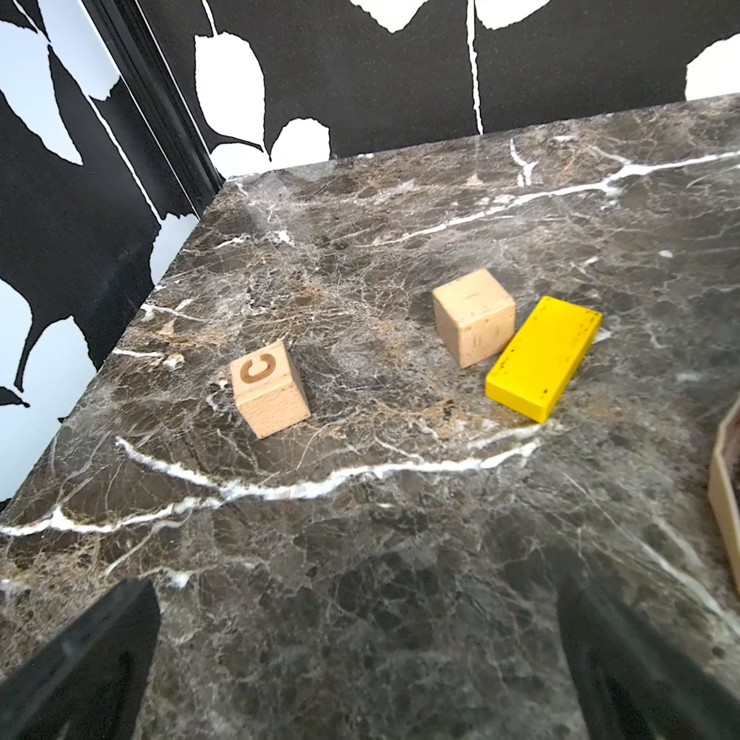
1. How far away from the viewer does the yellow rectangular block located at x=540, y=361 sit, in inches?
approximately 7.3 in
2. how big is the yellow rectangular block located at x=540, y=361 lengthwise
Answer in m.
approximately 0.058 m
